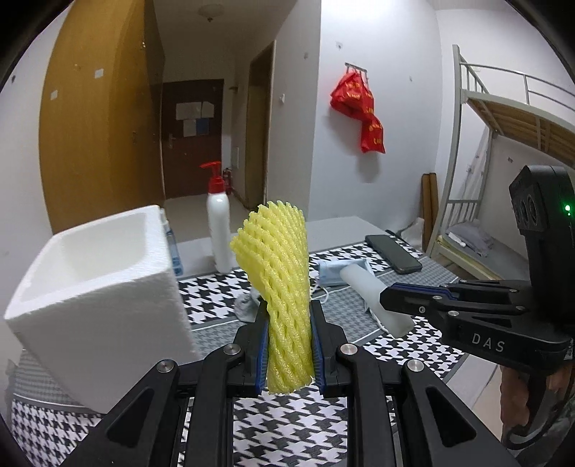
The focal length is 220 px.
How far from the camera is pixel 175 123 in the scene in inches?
110.26

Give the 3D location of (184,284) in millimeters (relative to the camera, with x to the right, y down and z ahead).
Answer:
(-186, 61, 361)

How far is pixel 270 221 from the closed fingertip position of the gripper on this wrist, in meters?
0.05

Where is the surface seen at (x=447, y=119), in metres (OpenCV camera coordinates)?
(1.669, -1.379, 1.568)

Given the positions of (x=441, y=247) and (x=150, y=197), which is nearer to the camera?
(x=441, y=247)

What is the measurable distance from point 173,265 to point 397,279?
0.43 m

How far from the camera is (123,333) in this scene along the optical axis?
0.12 m

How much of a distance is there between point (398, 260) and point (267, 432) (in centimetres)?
41.5

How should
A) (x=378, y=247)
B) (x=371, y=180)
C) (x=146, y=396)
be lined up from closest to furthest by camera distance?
1. (x=146, y=396)
2. (x=378, y=247)
3. (x=371, y=180)

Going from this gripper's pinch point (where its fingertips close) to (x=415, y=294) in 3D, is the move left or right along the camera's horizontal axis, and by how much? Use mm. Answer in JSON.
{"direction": "right", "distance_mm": 90}

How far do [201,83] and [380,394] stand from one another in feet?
13.27

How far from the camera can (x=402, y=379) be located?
0.06 m

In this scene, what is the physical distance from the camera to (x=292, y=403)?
195mm

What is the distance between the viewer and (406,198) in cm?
191.2

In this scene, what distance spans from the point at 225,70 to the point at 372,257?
391.5cm

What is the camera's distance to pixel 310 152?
134.1 centimetres

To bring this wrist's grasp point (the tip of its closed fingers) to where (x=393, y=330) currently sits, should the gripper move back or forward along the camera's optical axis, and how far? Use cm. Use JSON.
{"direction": "forward", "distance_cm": 3.4}

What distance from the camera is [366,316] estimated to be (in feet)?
1.04

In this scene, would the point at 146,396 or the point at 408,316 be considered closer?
the point at 146,396

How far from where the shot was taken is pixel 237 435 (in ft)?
0.52

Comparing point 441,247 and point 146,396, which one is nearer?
point 146,396

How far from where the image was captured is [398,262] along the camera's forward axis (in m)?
0.44

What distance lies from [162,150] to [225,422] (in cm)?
390.7

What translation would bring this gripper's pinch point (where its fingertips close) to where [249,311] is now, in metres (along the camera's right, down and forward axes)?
(-0.057, 0.052, 0.172)

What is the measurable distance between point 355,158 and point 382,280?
1.32 m

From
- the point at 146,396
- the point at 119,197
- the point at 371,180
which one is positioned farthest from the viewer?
the point at 371,180

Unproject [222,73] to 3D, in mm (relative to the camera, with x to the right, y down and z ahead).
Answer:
(-1098, -2931, 2669)
